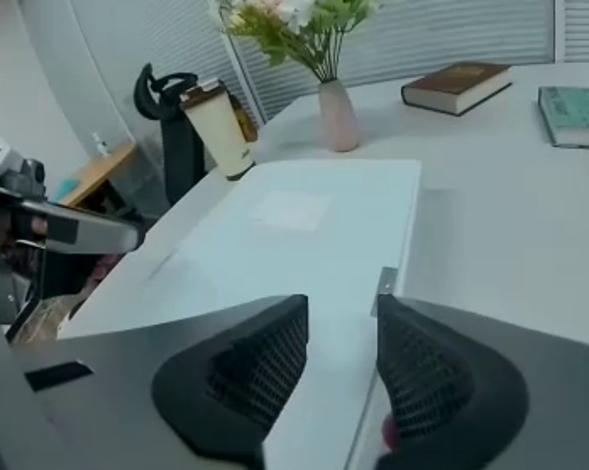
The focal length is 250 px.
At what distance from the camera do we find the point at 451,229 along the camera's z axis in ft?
0.801

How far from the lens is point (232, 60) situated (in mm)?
844

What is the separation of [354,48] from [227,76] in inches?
21.80

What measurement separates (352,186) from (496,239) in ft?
0.519

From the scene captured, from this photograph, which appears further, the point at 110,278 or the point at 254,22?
the point at 110,278

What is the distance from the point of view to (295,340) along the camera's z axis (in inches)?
4.54

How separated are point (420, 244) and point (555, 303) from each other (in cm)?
13.9

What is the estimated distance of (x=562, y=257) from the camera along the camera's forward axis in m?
0.163

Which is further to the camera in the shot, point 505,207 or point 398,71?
point 398,71

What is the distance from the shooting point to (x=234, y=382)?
0.081 meters

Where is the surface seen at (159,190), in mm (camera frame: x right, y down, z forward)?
(-1034, -302, 1880)

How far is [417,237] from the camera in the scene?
0.257 meters

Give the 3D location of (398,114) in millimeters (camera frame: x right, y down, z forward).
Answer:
(220, -254, 472)

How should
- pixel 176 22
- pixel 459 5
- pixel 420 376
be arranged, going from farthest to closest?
pixel 176 22, pixel 459 5, pixel 420 376

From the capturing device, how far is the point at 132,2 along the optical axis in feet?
2.651

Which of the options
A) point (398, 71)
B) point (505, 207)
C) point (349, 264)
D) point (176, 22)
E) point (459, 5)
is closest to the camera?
point (349, 264)

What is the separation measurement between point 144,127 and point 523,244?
1807 mm

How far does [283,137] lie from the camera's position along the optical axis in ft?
1.935

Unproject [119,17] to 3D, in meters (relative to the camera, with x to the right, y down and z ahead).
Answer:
(-0.953, -1.006, 0.897)

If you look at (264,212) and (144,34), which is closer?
(264,212)

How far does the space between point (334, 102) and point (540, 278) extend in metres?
0.368

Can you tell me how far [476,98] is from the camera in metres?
0.375

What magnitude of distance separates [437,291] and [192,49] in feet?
3.991
